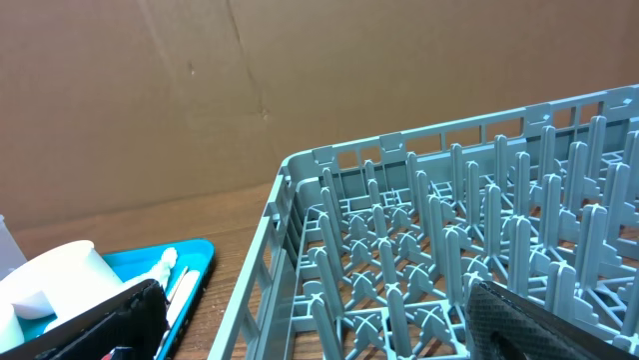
greater camera distance (the spot at <367, 247>, the spot at <255, 180>): The spot at <255, 180>.
how much farther the spot at <603, 33> is than the spot at <283, 191>: 10.9 cm.
the spot at <175, 190> camera distance: 67.9 cm.
the spot at <437, 251> range from camera: 32.0 cm.
the spot at <290, 232> distance from viewpoint: 38.3 cm.
direct distance the spot at <367, 247>–the spot at <290, 232>: 9.3 cm.
